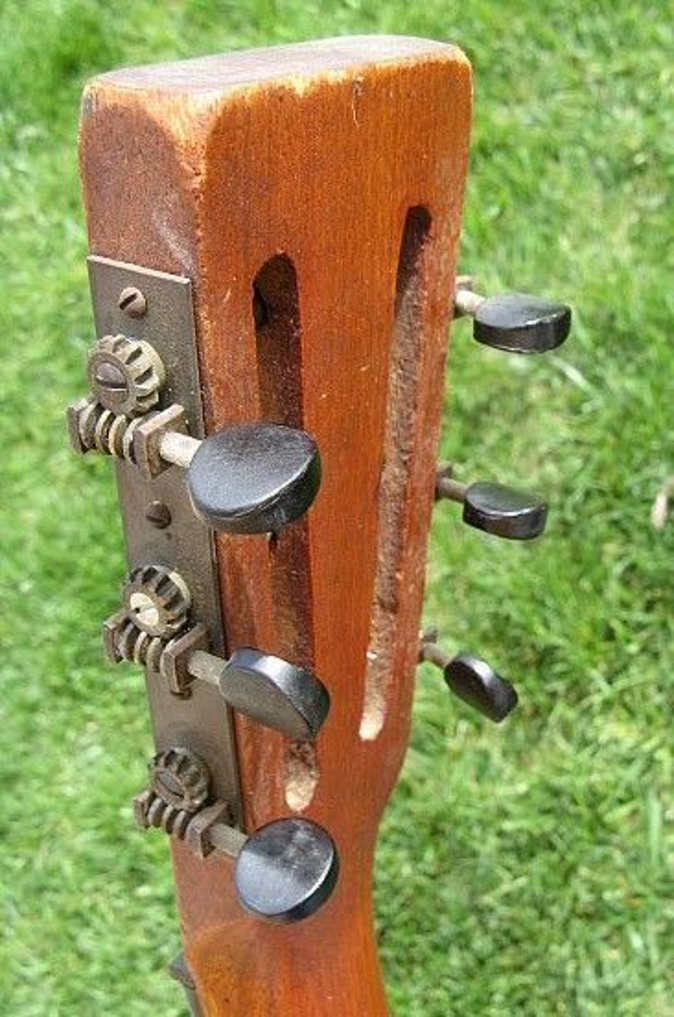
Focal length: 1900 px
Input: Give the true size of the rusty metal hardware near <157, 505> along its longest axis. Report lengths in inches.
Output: 4.0
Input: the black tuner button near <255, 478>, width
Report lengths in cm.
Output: 2.1
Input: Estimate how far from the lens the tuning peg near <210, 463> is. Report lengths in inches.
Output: 11.8
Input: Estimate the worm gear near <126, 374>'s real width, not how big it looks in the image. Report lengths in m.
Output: 0.012
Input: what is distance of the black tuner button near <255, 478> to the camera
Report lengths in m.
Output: 0.295
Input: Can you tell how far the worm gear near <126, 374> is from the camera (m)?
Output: 0.317
